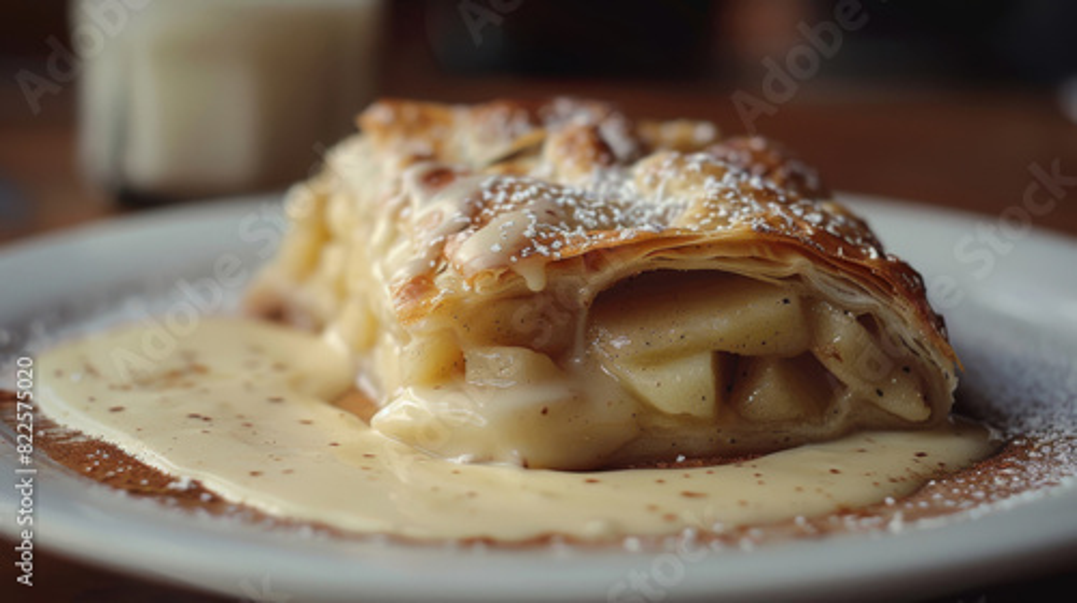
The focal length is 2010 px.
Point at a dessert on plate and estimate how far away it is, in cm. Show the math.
Pixel: (537, 345)
Edges: (39, 365), (944, 332)
Apparent size = √((944 - 39)² + (365 - 332)²) = 906 px
Real size ≈ 15.5 cm
Distance from the camera = focal length · real size / apparent size = 2010 · 15.5 / 906 = 34.4 cm
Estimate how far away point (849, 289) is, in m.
0.341
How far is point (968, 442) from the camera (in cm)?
34.6
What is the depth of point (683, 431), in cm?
34.5
